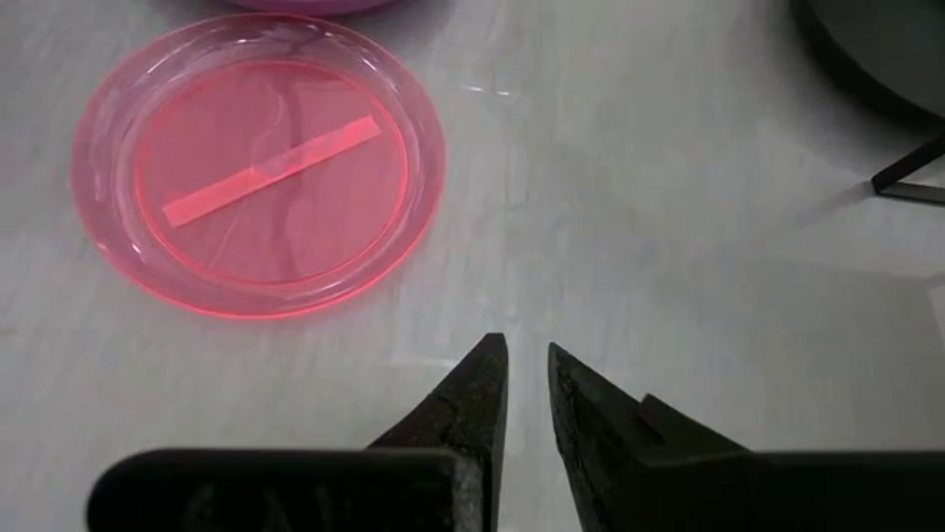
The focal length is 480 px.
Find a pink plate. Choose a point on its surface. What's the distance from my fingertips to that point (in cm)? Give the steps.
Where the fingertips would meet: at (522, 350), depth ≈ 10.9 cm
Pink plate: at (266, 163), depth ≈ 22.6 cm
Forward = object depth - fingertip depth = 22.6 - 10.9 = 11.7 cm
Right of the fingertips ≈ -10.9 cm
Down from the fingertips ≈ -6.8 cm
Straight-line distance = √(forward² + right² + down²) = √(11.7² + (-10.9)² + (-6.8)²) = 17.4 cm
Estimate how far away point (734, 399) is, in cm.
22.3
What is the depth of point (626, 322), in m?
0.23
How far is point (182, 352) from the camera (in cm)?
19.3
